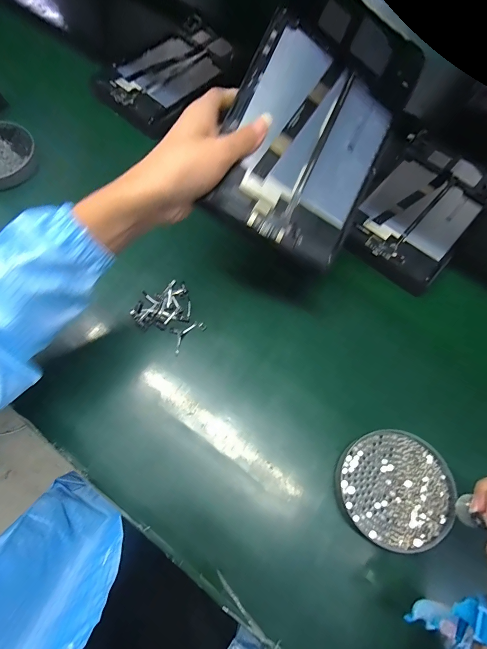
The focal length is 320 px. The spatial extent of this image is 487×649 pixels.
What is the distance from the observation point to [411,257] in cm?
45.3

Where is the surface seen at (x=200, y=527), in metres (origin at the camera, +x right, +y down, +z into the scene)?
(-0.045, 0.211, 0.308)

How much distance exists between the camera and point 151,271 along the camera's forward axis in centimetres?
43.5

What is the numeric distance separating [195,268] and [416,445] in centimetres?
33.7

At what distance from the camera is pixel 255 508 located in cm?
31.9

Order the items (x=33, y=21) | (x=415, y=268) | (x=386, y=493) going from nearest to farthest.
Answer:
1. (x=386, y=493)
2. (x=415, y=268)
3. (x=33, y=21)

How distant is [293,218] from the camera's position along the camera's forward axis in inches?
13.09

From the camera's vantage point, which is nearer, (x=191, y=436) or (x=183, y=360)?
(x=191, y=436)

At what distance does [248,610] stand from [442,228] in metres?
0.520

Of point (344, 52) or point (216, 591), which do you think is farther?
point (344, 52)

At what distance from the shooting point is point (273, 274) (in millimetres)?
440

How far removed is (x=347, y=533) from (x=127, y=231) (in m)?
0.357

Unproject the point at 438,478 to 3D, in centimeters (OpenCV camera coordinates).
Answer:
(20.2, 16.3, 32.9)

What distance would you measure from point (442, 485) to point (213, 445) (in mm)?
240

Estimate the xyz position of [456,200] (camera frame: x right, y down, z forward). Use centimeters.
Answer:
(30.1, -17.0, 50.6)

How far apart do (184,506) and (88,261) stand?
0.844 feet

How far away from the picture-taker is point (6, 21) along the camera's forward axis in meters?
0.706

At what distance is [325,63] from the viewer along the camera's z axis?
350 mm

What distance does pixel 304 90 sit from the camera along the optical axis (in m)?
0.343

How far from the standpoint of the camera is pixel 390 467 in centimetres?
33.3

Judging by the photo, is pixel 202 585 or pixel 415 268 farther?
pixel 415 268

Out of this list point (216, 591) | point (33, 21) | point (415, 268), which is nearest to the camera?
point (216, 591)
